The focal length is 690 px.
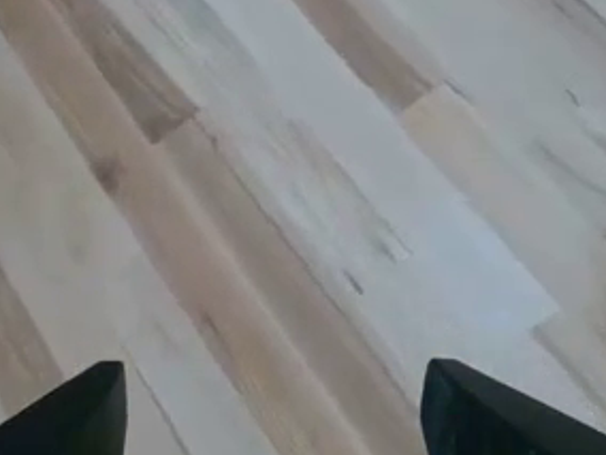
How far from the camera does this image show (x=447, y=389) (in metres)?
0.098

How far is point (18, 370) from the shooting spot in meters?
0.424

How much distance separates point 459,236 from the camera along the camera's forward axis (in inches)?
16.43

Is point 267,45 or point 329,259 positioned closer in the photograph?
point 329,259

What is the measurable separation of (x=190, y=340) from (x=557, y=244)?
21.9 cm

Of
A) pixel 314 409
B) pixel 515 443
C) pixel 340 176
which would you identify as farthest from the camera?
pixel 340 176

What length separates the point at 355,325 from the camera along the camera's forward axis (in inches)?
16.09

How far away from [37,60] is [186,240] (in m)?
0.185

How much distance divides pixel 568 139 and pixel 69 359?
330 mm

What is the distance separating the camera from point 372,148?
0.440 m

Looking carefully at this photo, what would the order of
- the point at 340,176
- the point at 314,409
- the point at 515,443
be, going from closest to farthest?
the point at 515,443 → the point at 314,409 → the point at 340,176

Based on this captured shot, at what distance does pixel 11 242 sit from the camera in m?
0.452

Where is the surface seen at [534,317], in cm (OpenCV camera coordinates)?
(12.6, 5.0, 39.9)

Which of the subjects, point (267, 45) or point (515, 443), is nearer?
point (515, 443)

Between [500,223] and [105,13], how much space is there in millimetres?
308

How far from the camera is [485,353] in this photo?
0.396 meters

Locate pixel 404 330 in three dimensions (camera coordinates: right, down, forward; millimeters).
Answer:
(57, 59, 405)

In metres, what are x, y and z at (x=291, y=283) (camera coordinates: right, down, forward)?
(-0.008, 0.034, 0.421)

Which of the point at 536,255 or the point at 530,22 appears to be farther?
the point at 530,22

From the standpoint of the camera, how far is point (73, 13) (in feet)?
1.641

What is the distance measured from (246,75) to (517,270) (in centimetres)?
21.0

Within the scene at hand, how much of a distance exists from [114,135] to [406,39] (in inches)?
7.92

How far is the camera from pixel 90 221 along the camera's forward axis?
0.449 meters
